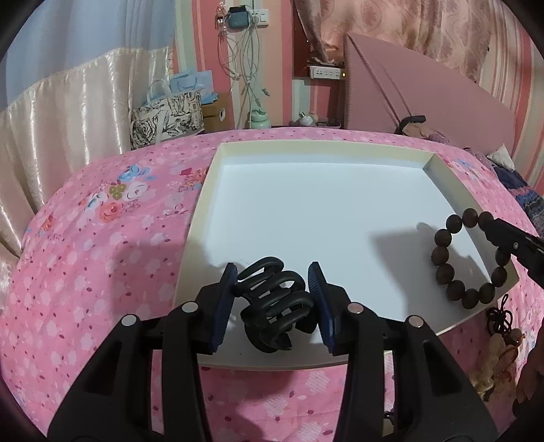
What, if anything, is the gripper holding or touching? The gripper is holding a dark, coiled item between its black fingers.
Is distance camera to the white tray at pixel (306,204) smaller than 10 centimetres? No.
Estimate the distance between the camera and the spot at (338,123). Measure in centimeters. 93.1
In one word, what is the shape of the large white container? Rectangular
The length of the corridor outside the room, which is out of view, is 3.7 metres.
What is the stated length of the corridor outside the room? 3.7 metres
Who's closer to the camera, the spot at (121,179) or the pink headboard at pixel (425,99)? spot at (121,179)
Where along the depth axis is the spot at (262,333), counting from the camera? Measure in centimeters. 9.1
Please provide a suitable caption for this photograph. A robotic gripper operates over a bed on which a shallow white container and dark beaded items rest.
